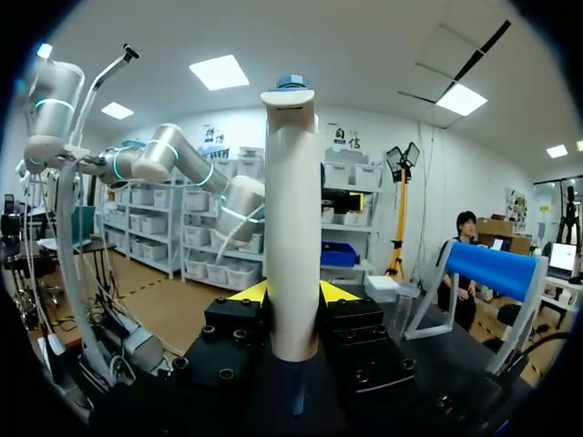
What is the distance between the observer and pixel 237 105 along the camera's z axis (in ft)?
8.46

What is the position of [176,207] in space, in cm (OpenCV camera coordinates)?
(-162.2, -7.3, 226.4)

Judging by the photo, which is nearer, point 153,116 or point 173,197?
point 173,197

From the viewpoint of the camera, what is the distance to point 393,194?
2.33 metres

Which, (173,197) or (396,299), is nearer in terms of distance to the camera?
(396,299)

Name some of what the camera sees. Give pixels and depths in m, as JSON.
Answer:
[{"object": "pipette", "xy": [293, 228], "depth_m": 0.079}]

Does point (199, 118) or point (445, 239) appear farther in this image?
point (199, 118)

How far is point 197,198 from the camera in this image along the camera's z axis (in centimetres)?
203.7

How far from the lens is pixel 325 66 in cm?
162.4

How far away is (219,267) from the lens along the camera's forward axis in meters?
2.02

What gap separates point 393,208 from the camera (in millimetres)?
2334

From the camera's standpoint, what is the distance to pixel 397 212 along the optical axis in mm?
2328

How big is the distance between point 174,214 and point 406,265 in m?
3.28

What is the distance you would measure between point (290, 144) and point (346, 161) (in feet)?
8.33

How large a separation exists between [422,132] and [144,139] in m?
5.14

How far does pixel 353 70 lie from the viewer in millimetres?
1617

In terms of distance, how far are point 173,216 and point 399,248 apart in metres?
2.81

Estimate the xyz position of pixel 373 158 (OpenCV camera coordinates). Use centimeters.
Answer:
(107.0, -73.0, 239.6)
